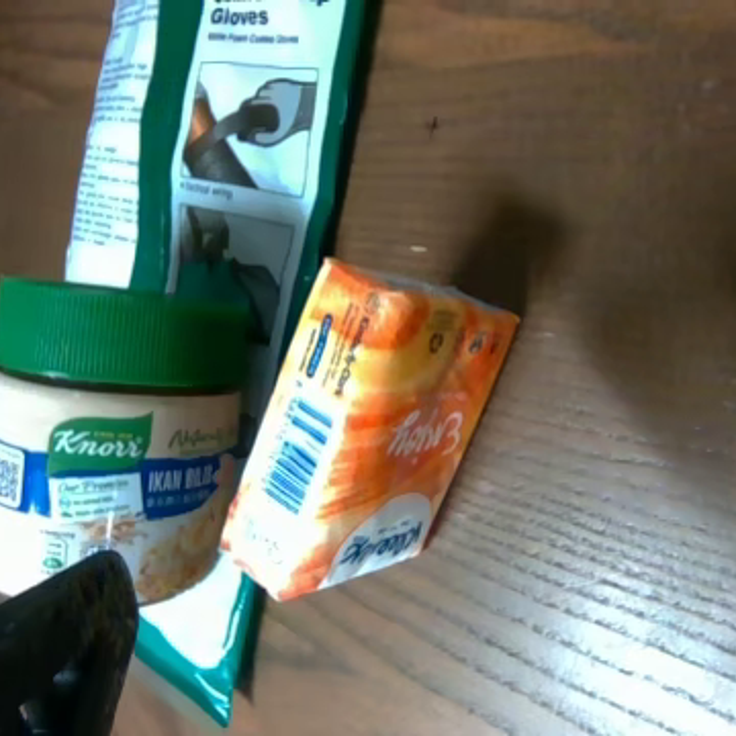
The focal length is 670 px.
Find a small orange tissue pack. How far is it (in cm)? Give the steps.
Position in the image: (401, 346)
Edge pixels: (295, 595), (424, 285)
Size in the image = √((424 - 295)² + (595 - 285)²) = 336 px
Actual size ≈ 7.5 cm
Distance = focal length · actual size / size in the image = 670 · 7.5 / 336 = 15.0 cm
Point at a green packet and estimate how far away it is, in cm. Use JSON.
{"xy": [219, 140], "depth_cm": 21.5}
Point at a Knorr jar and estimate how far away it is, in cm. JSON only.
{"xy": [109, 473], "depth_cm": 16.7}
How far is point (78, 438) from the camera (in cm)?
16.4
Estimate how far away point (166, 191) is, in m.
0.23
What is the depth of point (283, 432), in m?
0.15
